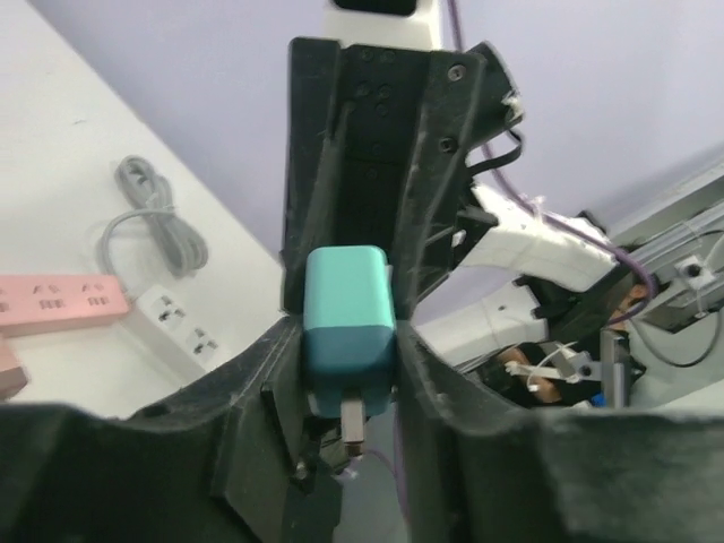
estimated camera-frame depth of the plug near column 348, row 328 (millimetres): 124
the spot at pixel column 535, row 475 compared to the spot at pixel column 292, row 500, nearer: spot at pixel column 535, row 475
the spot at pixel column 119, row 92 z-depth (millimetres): 675
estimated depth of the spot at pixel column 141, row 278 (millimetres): 497
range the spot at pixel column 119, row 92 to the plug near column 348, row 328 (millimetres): 731
